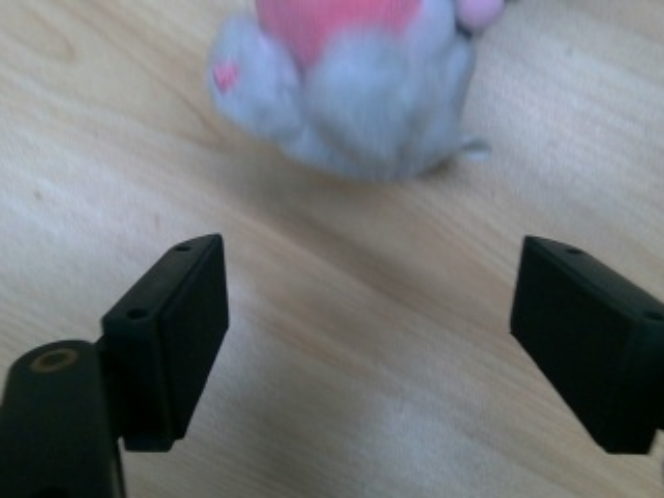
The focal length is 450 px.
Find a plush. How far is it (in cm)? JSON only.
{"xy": [339, 75], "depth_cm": 7.4}
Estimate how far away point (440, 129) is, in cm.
9.5
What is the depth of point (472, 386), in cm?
14.0
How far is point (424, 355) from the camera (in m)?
0.139
